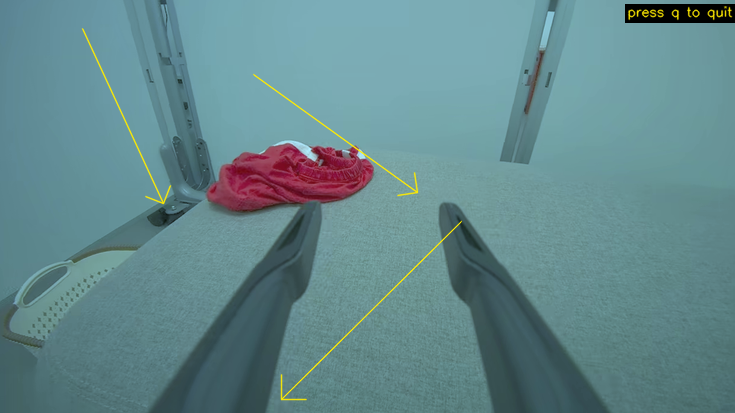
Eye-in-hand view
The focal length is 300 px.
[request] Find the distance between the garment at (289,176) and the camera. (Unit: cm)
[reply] Approximately 38.1 cm.
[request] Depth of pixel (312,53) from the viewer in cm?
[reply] Around 80.2 cm.
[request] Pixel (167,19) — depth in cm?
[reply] Depth: 82.7 cm.
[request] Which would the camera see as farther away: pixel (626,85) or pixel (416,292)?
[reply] Pixel (626,85) is more distant.
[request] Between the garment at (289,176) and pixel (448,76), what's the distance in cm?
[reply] About 57.5 cm, straight-line.
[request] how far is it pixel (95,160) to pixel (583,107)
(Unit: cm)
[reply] Best guess: 124.7 cm.
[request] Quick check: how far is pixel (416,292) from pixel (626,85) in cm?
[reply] Just about 79.7 cm.
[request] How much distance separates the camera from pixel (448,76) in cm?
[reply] I'd say 75.5 cm.
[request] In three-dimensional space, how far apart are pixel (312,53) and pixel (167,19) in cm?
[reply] 45.8 cm
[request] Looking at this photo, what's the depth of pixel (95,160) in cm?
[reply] Its depth is about 72.6 cm.
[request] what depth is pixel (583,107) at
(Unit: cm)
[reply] Close to 71.0 cm.
